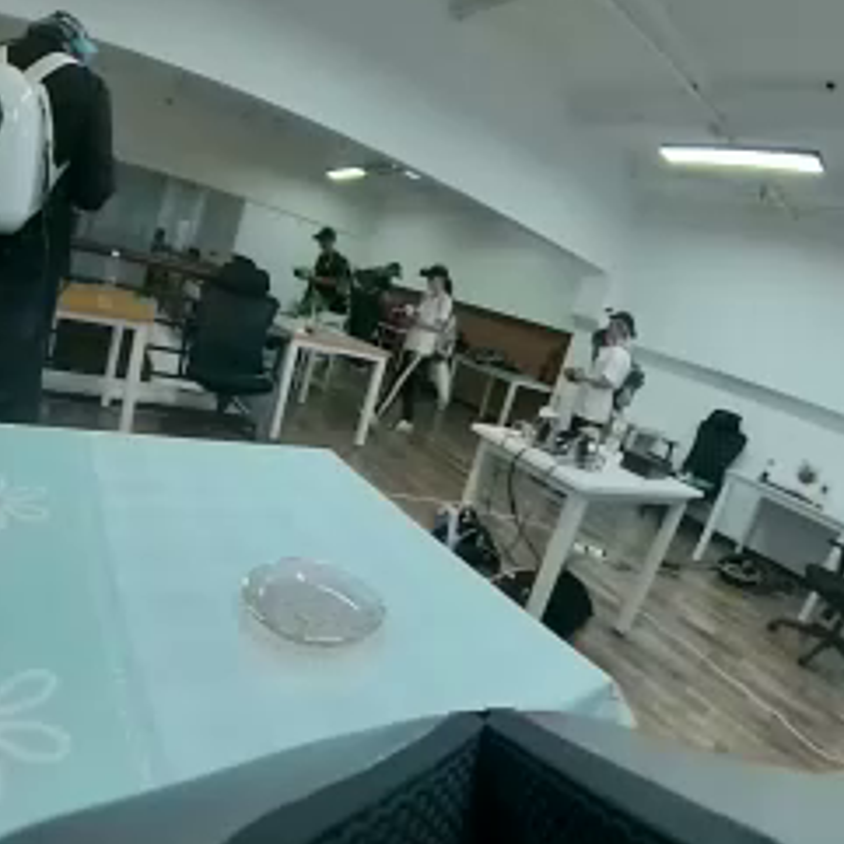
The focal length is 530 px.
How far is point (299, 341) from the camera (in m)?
3.113
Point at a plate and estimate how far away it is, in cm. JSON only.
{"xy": [313, 604], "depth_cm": 57.3}
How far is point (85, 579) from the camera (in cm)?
47.3
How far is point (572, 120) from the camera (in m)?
4.183
